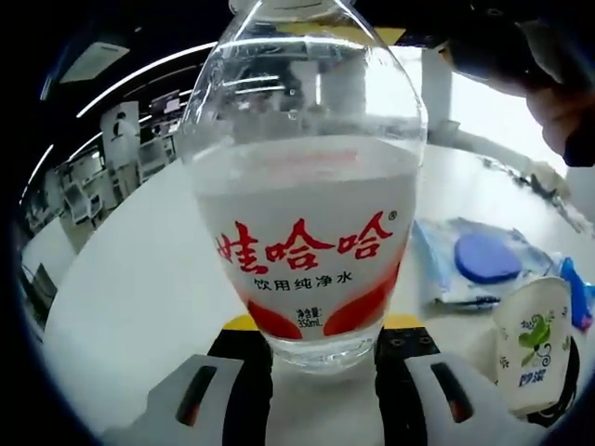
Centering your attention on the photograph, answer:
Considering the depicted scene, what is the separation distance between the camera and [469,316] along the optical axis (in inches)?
4.46

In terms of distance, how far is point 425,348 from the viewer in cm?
6.1

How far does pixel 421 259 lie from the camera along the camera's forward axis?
0.553 ft

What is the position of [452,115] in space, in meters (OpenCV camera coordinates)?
(1.850, -1.555, 1.878)

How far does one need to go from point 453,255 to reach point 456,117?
2.852 metres

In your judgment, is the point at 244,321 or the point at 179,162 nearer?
the point at 244,321

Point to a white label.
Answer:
(307, 223)

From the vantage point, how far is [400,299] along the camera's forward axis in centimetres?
13.7

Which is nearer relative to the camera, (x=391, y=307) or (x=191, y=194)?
(x=391, y=307)

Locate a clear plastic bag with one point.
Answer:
(441, 264)

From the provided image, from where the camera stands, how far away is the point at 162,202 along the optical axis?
12.01 inches

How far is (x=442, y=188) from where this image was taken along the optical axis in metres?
0.343

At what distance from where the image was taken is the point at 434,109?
2132mm

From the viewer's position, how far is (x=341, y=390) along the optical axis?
84 millimetres

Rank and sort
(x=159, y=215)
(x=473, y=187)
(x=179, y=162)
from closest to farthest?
(x=159, y=215) → (x=473, y=187) → (x=179, y=162)

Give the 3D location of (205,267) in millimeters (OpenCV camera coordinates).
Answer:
(-107, 36, 167)

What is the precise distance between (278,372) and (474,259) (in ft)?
0.643

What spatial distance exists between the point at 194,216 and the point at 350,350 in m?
0.272

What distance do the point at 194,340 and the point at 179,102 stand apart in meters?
3.509
